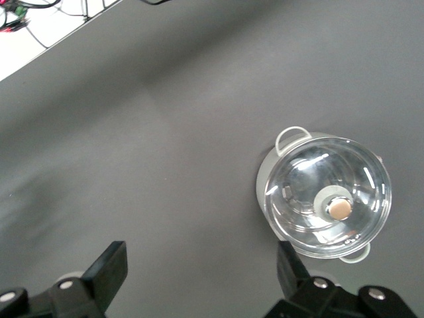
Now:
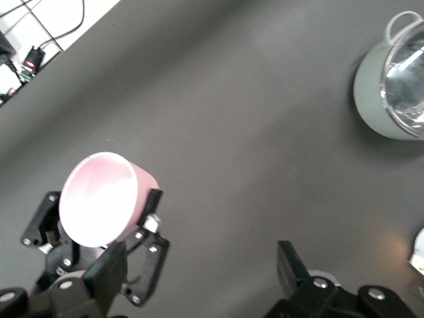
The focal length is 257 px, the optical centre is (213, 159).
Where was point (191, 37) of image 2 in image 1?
[102, 106]
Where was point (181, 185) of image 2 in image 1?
[81, 249]
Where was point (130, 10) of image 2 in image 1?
[43, 71]
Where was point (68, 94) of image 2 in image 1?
out of view
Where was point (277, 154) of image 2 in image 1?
[179, 231]
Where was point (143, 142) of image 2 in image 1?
[46, 202]
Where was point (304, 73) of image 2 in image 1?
[211, 157]
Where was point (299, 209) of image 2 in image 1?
[197, 288]
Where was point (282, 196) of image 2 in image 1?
[181, 273]
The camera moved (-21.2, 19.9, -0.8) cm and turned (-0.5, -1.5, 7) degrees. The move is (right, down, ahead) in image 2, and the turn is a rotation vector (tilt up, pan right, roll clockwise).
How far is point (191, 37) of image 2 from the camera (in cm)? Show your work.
Same point in image 1: (102, 106)
Lens distortion: small
With the camera's turn undone = (102, 106) rotated by (0.5, 1.5, -7) degrees = (104, 118)
Disparity in x = 104 − 191 = -87 px
Pixels from centre = 104 − 213 = -109 px
Depth = (focal length × move right − pixels from centre × move ahead) ÷ disparity = (257 × (-21.2) − (-109) × (-0.8)) ÷ (-87) = (-5448.4 − 87.2) ÷ (-87) = -5535.6 ÷ (-87) = 63.6 cm
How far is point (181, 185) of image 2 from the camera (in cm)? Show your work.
Same point in image 1: (81, 249)
Lens distortion: small
With the camera's turn undone = (81, 249) rotated by (0.5, 1.5, -7) degrees = (101, 260)
Disparity in x = 101 − 181 = -80 px
Pixels from centre = 101 − 213 = -112 px
Depth = (focal length × move right − pixels from centre × move ahead) ÷ disparity = (257 × (-21.2) − (-112) × (-0.8)) ÷ (-80) = (-5448.4 − 89.6) ÷ (-80) = -5538 ÷ (-80) = 69.2 cm
